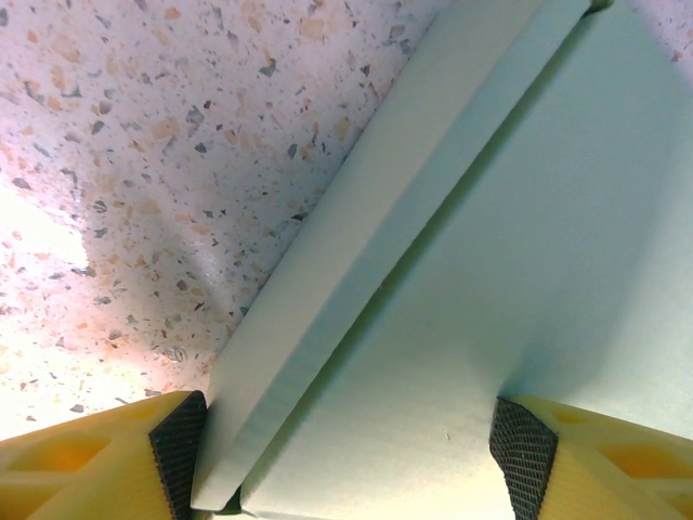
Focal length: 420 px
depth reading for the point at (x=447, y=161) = 2.5 inches
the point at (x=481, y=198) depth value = 2.8 inches
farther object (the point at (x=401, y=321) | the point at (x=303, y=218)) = the point at (x=303, y=218)
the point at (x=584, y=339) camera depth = 3.7 inches
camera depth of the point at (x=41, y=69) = 2.9 inches
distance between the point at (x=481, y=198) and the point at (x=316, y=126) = 1.6 inches
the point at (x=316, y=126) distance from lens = 3.6 inches
